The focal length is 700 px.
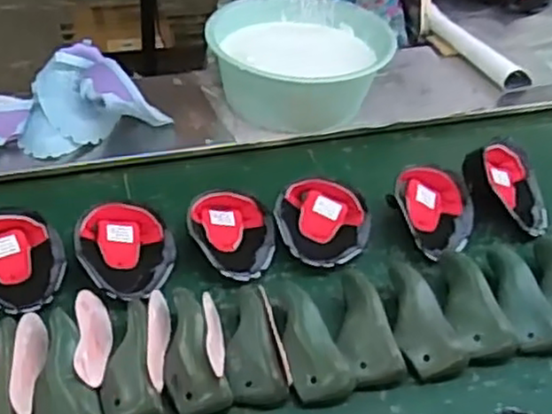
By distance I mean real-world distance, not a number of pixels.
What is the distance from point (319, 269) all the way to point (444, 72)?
0.656 meters

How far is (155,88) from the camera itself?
1.288 metres

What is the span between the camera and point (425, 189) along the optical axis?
1.053 meters

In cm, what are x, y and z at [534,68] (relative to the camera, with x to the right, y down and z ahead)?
(56.1, -30.0, 161.1)

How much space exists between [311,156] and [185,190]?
0.229 metres

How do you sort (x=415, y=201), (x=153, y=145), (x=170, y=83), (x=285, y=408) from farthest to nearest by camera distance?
(x=170, y=83) → (x=153, y=145) → (x=415, y=201) → (x=285, y=408)

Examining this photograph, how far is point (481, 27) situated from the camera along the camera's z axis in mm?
1601

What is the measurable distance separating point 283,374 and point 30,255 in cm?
37.9

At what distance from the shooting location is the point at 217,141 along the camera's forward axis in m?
1.160

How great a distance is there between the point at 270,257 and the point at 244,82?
369 mm

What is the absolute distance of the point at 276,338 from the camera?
78.5 cm

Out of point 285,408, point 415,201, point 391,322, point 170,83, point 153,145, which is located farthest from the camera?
point 170,83

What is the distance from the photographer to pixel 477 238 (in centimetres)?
107.4

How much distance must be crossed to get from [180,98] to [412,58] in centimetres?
49.1

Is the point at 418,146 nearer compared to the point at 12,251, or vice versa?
the point at 12,251

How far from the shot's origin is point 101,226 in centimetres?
92.4

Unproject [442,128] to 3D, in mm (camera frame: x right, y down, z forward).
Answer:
(290, -137, 1271)

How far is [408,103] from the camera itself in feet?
4.350

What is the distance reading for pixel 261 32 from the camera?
1.281 metres

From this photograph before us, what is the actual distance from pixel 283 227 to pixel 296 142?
9.88 inches

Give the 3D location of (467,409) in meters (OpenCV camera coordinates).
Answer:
(0.218, 0.232, 0.811)

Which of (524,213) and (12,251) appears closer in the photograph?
(12,251)
